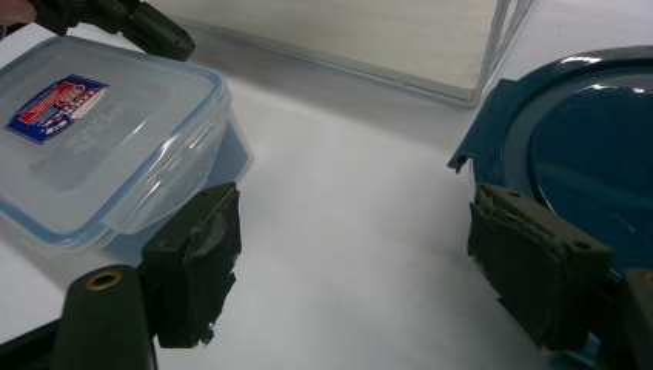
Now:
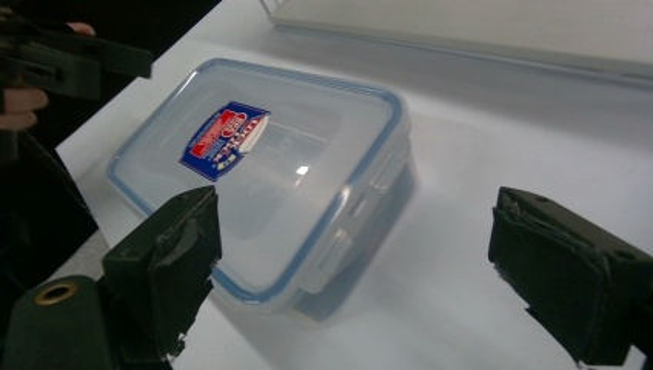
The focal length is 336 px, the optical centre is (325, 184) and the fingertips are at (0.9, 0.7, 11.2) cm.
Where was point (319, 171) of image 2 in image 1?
[143, 134]
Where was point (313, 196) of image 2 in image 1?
[133, 154]
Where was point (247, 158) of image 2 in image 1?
[77, 123]
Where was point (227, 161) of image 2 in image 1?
[57, 126]
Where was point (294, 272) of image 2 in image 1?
[106, 214]
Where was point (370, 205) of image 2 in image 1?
[185, 162]
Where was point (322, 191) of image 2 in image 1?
[143, 150]
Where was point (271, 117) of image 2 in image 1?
[108, 90]
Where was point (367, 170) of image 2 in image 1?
[184, 133]
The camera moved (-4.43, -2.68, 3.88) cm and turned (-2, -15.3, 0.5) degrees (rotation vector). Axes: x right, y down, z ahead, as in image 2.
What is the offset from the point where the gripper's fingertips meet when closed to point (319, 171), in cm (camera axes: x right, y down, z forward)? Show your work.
Match in image 1: (143, 134)
Lens distortion: small
Without the rotation = (143, 134) rotated by (2, 15.3, -0.5) degrees = (245, 128)
Shift in x = 245 - 319 = -74 px
Pixels from centre = 245 - 325 = -80 px
Depth = (focal length * move right - pixels from centre * move ahead) / shift = (336 * (-4.43) - (-80) * 3.88) / (-74) = (-1488.48 - (-310.4)) / (-74) = -1178.08 / (-74) = 15.9 cm
Right of the camera = (x - centre x) * depth / focal length = (319 - 325) * 15.9 / 336 = -0.3 cm
Down from the camera = (y - centre y) * depth / focal length = (171 - 184) * 15.9 / 336 = -0.6 cm
Offset = (right, down, depth) - fingertips = (-0.3, -0.6, 15.9) - (0.9, 0.7, 11.2) = (-1.2, -1.3, 4.7) cm
Between the fingers? no
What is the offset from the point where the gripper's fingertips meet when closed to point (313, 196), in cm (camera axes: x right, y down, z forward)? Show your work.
Match in image 1: (133, 154)
Lens distortion: small
Without the rotation = (133, 154) rotated by (2, 15.3, -0.5) degrees = (238, 147)
Shift in x = 238 - 313 = -75 px
Pixels from centre = 238 - 325 = -87 px
Depth = (focal length * move right - pixels from centre * move ahead) / shift = (336 * (-4.43) - (-87) * 3.88) / (-75) = (-1488.48 - (-337.56)) / (-75) = -1150.92 / (-75) = 15.3 cm
Right of the camera = (x - centre x) * depth / focal length = (313 - 325) * 15.3 / 336 = -0.5 cm
Down from the camera = (y - centre y) * depth / focal length = (196 - 184) * 15.3 / 336 = 0.5 cm
Offset = (right, down, depth) - fingertips = (-0.5, 0.5, 15.3) - (0.9, 0.7, 11.2) = (-1.4, -0.2, 4.1) cm
Between the fingers? no
